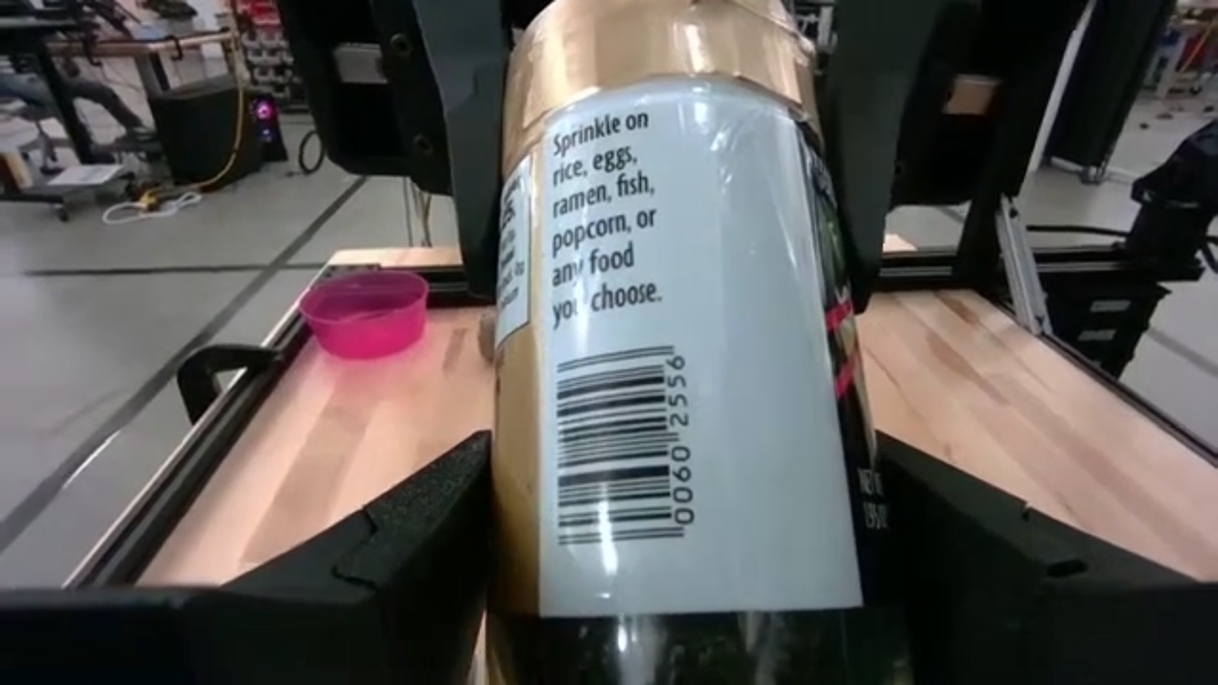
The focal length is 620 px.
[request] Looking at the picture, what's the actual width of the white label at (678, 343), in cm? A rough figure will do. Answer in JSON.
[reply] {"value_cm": 4}
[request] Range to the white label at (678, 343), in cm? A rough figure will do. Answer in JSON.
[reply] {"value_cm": 8}
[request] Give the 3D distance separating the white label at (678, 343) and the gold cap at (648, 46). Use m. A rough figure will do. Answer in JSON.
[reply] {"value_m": 0.05}
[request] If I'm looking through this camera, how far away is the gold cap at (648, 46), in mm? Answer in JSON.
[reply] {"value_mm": 95}
